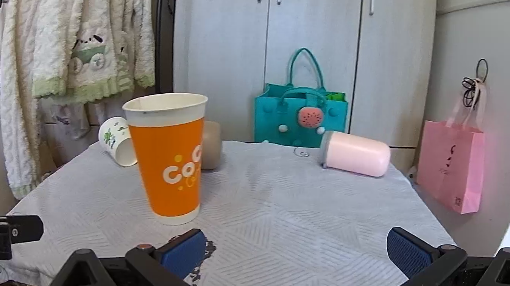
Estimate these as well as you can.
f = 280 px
Jaw opening for the pink tumbler?
A) 5.8 cm B) 3.1 cm
A
How much does the pink tumbler measure along its longest side?
A) 46.1 cm B) 23.0 cm C) 11.5 cm
C
Can you tell how far the pink tumbler is from the camera?
A) 44.5 cm B) 204.3 cm C) 122.9 cm D) 74.0 cm
A
